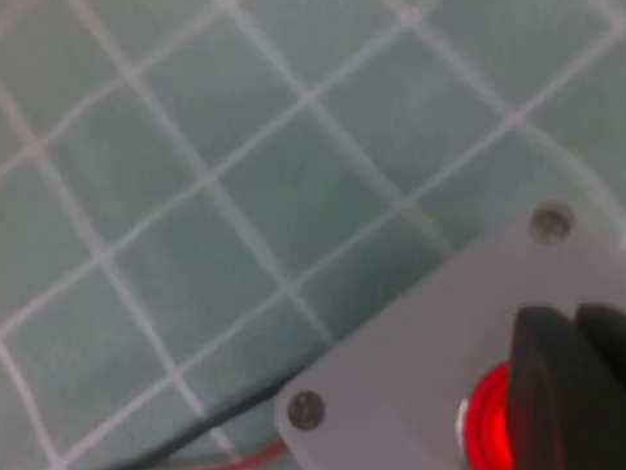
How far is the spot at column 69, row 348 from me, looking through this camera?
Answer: 0.235 m.
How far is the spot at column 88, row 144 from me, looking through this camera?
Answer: 0.259 m.
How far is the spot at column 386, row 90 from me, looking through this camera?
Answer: 0.250 m.
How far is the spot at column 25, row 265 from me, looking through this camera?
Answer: 0.247 m.
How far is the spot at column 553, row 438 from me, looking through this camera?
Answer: 0.085 m.
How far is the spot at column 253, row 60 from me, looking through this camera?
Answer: 0.261 m.
